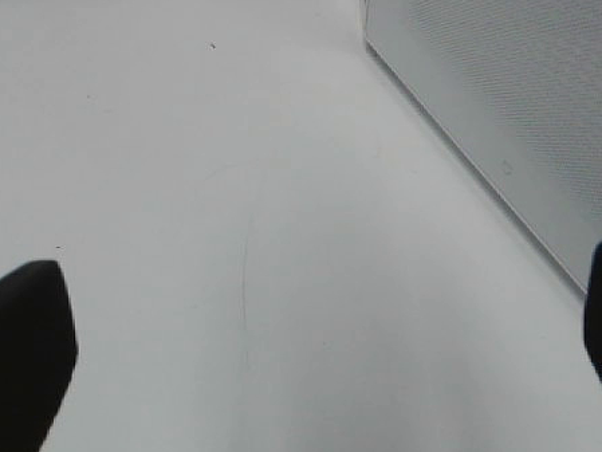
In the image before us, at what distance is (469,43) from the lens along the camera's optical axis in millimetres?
402

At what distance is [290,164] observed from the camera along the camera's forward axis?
46.5cm

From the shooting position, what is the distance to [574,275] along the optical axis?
401mm

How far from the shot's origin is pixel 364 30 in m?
0.521

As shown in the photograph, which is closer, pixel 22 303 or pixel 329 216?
pixel 22 303

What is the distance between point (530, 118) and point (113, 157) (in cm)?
28.0

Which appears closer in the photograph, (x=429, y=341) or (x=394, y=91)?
(x=429, y=341)

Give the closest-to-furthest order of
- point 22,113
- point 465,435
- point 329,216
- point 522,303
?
1. point 465,435
2. point 522,303
3. point 329,216
4. point 22,113

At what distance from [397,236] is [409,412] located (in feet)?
0.374

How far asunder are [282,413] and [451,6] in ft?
0.860

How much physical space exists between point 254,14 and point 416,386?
1.139ft

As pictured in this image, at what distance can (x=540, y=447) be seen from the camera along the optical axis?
356mm

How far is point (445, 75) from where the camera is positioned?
1.439 ft

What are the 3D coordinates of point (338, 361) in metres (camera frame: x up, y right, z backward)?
(-0.076, 0.021, -0.382)

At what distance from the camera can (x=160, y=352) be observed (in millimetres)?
385

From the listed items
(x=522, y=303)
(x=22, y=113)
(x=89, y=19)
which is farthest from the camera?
(x=89, y=19)

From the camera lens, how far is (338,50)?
1.759 feet

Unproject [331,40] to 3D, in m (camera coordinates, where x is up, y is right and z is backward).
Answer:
(0.155, 0.026, -0.543)

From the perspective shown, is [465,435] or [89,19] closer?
[465,435]

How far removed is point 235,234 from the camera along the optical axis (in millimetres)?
431

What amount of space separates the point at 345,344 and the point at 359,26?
0.959 ft

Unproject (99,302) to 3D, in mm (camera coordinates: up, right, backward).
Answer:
(-44, -118, -403)

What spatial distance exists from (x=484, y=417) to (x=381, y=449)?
5.9cm
